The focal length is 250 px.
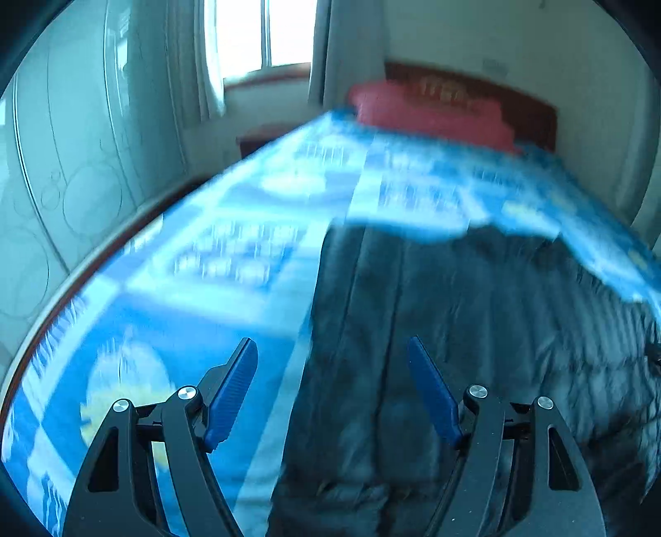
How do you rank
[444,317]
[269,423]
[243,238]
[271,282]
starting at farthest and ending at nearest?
[243,238]
[271,282]
[444,317]
[269,423]

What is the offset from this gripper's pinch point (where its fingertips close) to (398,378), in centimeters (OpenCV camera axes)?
(4.2, 3.2, 2.0)

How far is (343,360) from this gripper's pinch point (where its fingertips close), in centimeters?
3.8

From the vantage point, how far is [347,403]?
140 mm

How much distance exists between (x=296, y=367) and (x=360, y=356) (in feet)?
0.19

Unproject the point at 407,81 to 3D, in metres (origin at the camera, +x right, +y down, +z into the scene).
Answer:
(0.453, -1.176, 1.152)

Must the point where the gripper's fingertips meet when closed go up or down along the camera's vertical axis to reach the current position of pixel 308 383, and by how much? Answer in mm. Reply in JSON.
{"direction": "down", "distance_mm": 35}

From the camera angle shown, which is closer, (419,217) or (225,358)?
(225,358)

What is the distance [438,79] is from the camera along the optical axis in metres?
1.10

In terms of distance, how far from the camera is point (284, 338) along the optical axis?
0.21 m

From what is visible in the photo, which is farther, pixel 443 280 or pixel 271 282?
pixel 271 282

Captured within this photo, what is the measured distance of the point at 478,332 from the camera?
175 mm

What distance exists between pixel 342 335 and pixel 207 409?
0.12m

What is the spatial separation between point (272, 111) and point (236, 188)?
1.51 m

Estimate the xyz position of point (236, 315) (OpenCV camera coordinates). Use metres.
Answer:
(-0.094, 0.039, 0.232)

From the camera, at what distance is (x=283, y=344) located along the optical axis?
0.21 meters

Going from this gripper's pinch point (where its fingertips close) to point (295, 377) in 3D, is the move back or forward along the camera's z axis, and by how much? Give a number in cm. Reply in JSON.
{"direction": "forward", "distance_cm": 5.4}

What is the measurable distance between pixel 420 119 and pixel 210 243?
110.4 cm

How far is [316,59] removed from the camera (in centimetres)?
114.5

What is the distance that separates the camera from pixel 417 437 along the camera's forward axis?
120mm

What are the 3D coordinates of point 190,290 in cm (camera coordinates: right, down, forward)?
(-16.3, 1.7, 25.6)

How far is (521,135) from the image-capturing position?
108.5cm

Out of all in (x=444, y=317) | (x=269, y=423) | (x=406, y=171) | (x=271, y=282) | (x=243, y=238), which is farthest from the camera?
(x=406, y=171)

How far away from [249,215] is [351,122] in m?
0.98

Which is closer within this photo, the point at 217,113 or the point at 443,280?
the point at 443,280

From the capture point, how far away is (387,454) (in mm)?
114
